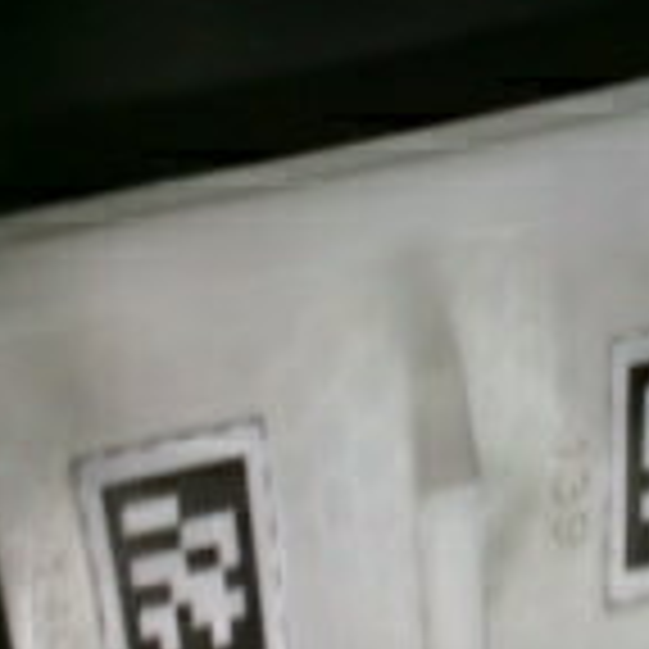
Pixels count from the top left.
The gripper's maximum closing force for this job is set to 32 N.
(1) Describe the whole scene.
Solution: A blurry close-up shows a pale grey-white surface with a raised vertical strip. Square black-and-white pixel-patterned markers sit on either side of the strip, with faint numbers beside them. Above the slanted top edge, the background is nearly black.
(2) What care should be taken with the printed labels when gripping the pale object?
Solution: Avoid scraping or covering them.
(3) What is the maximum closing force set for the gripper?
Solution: The maximum closing force is 32 N.
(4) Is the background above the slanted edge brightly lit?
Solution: No, it's very dark.
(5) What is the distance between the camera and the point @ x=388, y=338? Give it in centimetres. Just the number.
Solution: 9.7
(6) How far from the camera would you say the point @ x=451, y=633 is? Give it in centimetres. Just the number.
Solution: 8.5
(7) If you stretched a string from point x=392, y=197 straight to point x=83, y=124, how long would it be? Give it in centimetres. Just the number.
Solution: 4.4
